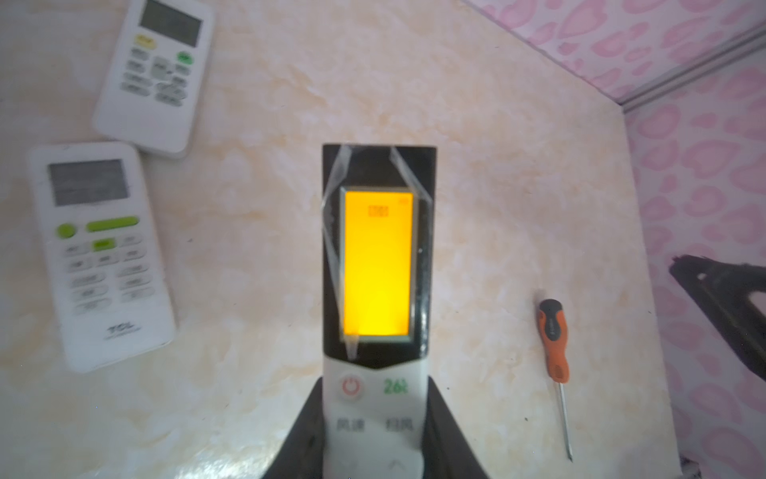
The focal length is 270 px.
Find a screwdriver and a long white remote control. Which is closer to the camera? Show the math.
Screwdriver: at (551, 323), depth ≈ 35.4 cm
Long white remote control: at (91, 200), depth ≈ 17.7 cm
Depths: 17.7 < 35.4
Closer: long white remote control
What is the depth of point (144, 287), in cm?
18.2
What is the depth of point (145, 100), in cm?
19.8
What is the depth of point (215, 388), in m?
0.203
